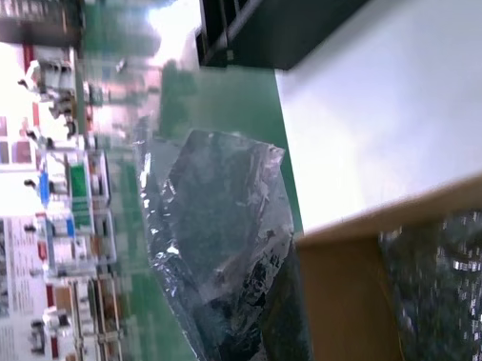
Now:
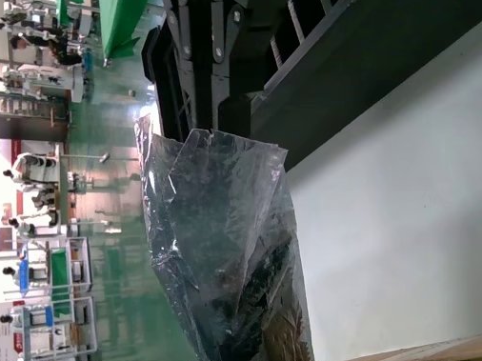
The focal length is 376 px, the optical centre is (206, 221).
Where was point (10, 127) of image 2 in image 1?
[20, 31]
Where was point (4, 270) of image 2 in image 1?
[25, 182]
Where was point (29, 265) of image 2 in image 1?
[48, 178]
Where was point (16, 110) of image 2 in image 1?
[26, 14]
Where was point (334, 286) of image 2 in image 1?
[385, 150]
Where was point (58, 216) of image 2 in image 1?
[76, 127]
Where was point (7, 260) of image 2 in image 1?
[27, 172]
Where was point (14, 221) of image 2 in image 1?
[32, 134]
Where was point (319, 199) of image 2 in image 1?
[377, 54]
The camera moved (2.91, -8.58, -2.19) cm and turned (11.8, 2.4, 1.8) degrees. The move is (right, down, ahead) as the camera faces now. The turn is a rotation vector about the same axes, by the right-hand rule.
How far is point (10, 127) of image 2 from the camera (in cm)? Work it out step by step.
Same point in image 1: (20, 31)
Lens distortion: small
Without the rotation = (20, 31) rotated by (-11.8, -2.4, -1.8) degrees = (11, 123)
Parallax in y = 123 - 127 = -4 px, too small to triangulate
Depth by eye: about 692.8 cm
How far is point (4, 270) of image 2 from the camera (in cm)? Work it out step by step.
Same point in image 1: (25, 182)
Lens distortion: small
Without the rotation = (25, 182) rotated by (-11.8, -2.4, -1.8) degrees = (5, 266)
Parallax in y = 266 - 270 = -4 px, too small to triangulate
Depth by eye: about 633.5 cm
